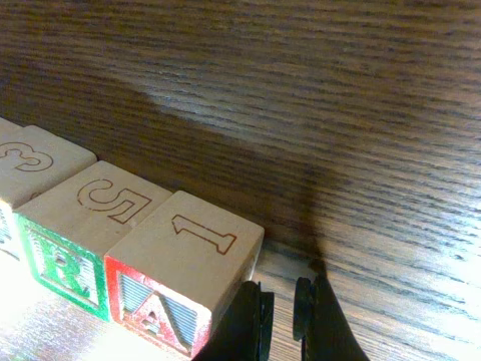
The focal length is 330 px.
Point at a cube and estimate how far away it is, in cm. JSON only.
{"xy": [82, 216], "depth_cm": 8.6}
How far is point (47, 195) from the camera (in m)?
0.089
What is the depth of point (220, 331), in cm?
6.3
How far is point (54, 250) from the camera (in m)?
0.085
